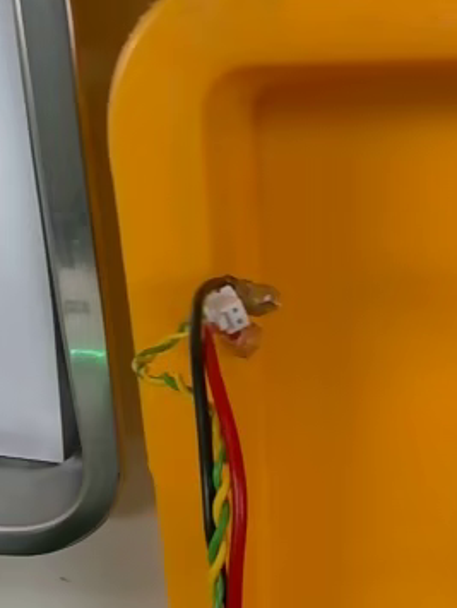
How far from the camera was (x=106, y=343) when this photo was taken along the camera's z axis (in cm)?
17.7

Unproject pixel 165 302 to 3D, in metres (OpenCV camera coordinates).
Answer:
(-0.012, 0.000, 0.127)

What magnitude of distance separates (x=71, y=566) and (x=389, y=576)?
0.115 m

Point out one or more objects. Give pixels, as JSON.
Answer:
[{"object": "cable", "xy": [219, 497]}]

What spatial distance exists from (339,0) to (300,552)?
17.5cm

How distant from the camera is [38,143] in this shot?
0.164 metres

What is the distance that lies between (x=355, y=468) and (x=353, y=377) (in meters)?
0.032

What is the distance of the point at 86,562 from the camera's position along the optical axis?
23.9cm

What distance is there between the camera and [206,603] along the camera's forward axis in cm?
15.2

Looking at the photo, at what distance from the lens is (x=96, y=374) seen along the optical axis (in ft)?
0.589

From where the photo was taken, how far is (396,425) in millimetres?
203

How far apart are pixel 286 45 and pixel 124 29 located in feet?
0.268

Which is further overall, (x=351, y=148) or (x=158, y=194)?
(x=351, y=148)

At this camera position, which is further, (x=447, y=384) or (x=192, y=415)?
(x=447, y=384)

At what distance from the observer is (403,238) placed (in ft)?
0.605

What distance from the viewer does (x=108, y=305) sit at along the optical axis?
175 mm

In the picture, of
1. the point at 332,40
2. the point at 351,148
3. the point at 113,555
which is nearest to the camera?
the point at 332,40

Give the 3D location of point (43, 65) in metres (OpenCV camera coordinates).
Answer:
(-0.042, -0.053, 0.158)
